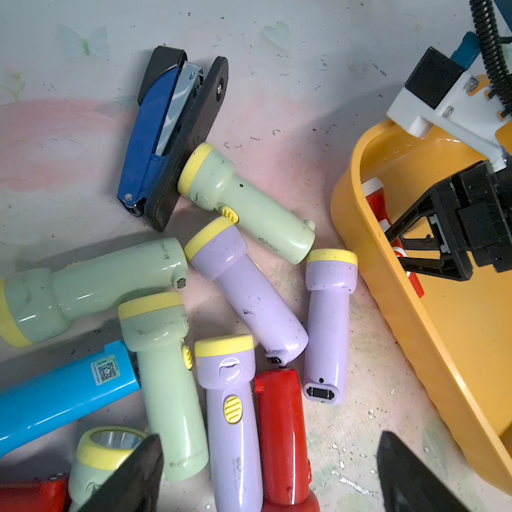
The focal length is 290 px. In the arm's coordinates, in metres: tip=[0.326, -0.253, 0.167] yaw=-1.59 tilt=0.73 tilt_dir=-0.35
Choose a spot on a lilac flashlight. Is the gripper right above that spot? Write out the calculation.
Lilac flashlight: at (233, 421)
Where the gripper would land: (223, 385)
Error right in the picture ≈ 0.007 m
Error up in the picture ≈ -0.023 m
Picture right, in the arm's axes = (cos(yaw), sin(yaw)) = (cos(-1.59), sin(-1.59)) = (-0.019, -1.000)
Picture up, in the arm's axes = (-sin(yaw), cos(yaw)) = (1.000, -0.019)
Move = error right × picture right + error up × picture up = 0.007 × (-0.019, -1.000) + (-0.023) × (1.000, -0.019) = (-0.023, -0.007) m
Target = tip + move = (0.326, -0.253) + (-0.023, -0.007) = (0.303, -0.260) m
Distance to move = √((-0.023)² + (-0.007)²) = 0.024 m
Lined up (within 0.02 m)? 0.024 ≥ 0.02, so no
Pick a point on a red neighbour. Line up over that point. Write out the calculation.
Red neighbour: at (283, 434)
Where the gripper would land: (223, 385)
Error right in the picture ≈ 0.047 m
Error up in the picture ≈ -0.036 m
Picture right, in the arm's axes = (cos(yaw), sin(yaw)) = (cos(-1.59), sin(-1.59)) = (-0.019, -1.000)
Picture up, in the arm's axes = (-sin(yaw), cos(yaw)) = (1.000, -0.019)
Move = error right × picture right + error up × picture up = 0.047 × (-0.019, -1.000) + (-0.036) × (1.000, -0.019) = (-0.037, -0.046) m
Target = tip + move = (0.326, -0.253) + (-0.037, -0.046) = (0.289, -0.299) m
Distance to move = √((-0.037)² + (-0.046)²) = 0.059 m
Lined up before moving (within 0.02 m)? 0.059 ≥ 0.02, so no
